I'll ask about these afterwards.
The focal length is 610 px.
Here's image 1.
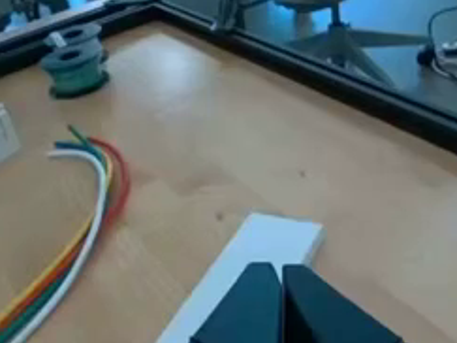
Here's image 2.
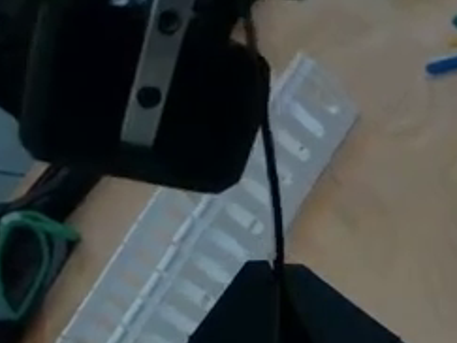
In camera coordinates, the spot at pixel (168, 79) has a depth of 159 mm.
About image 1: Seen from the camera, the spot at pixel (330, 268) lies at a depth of 357 mm.
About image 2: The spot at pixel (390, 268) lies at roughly 244 mm from the camera.
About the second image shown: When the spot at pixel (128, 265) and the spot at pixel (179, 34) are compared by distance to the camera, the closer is the spot at pixel (179, 34).
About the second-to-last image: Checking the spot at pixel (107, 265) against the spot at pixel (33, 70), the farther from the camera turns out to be the spot at pixel (33, 70).
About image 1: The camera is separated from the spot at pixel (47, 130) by 581 mm.
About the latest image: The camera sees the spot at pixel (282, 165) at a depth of 296 mm.
